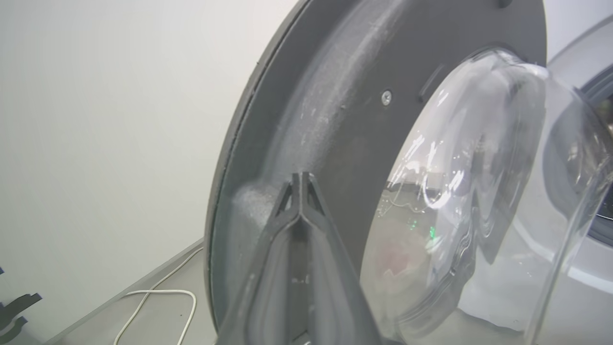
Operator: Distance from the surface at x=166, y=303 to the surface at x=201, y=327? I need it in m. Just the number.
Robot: 0.171
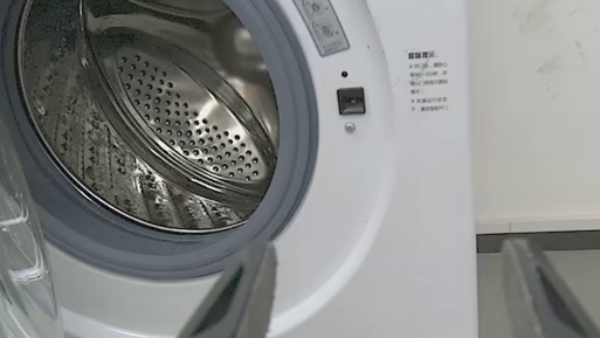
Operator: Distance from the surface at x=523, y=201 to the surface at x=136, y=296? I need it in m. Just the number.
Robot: 0.752
